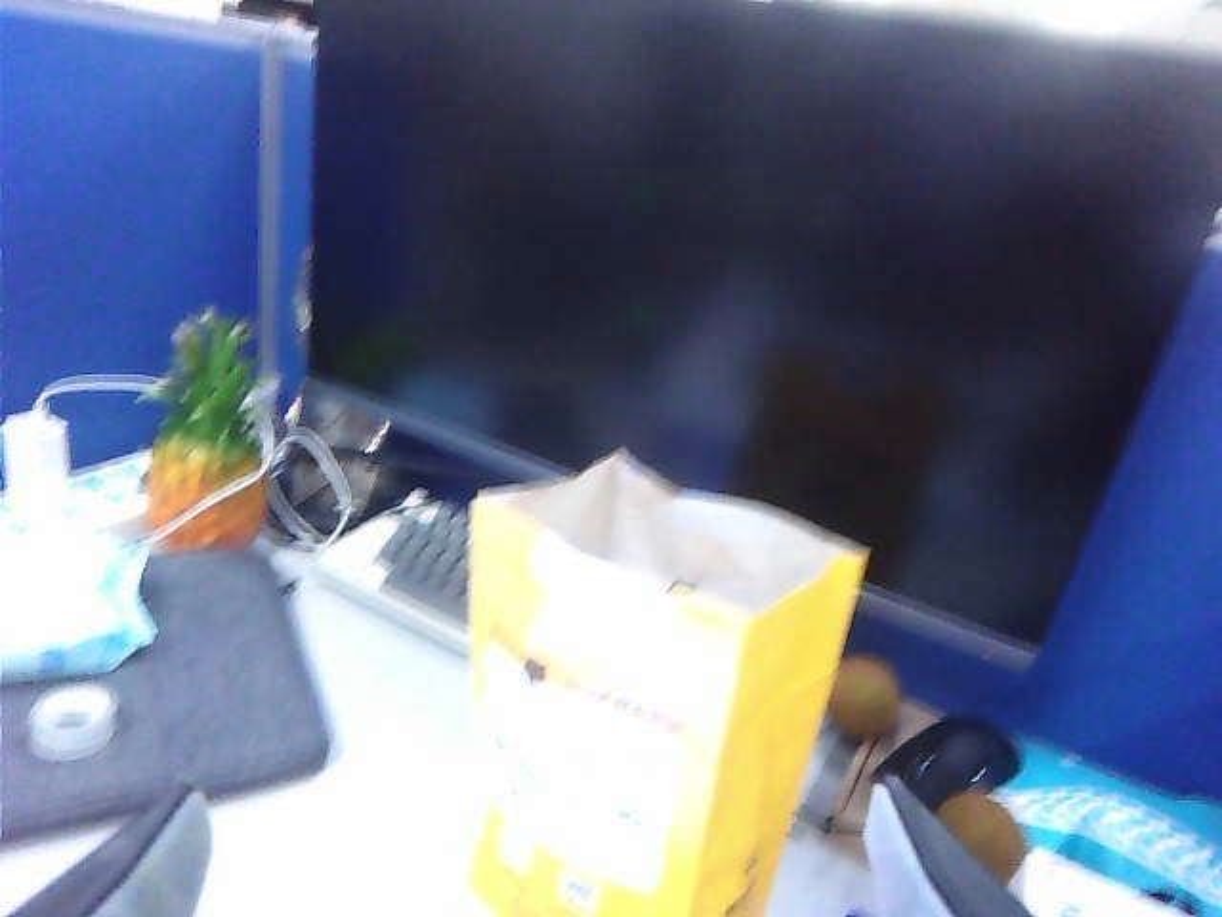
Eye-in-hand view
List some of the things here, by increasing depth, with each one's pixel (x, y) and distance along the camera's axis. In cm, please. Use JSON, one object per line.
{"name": "yellow paper bag", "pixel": [653, 663], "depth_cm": 37.0}
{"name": "black monitor", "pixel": [911, 289], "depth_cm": 52.3}
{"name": "white tape roll", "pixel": [71, 723], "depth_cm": 55.2}
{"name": "teal plastic package", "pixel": [1140, 837], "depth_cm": 55.3}
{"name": "dark gray mat", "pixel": [224, 700], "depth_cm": 61.1}
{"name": "black computer mouse", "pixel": [949, 757], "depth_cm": 61.3}
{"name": "light blue plastic packet", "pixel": [71, 604], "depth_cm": 61.8}
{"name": "brown round fruit", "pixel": [865, 698], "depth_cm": 68.0}
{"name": "pineapple", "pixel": [207, 440], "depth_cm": 75.2}
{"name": "white charger", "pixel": [37, 453], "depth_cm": 75.8}
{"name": "keyboard", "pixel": [407, 564], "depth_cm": 78.2}

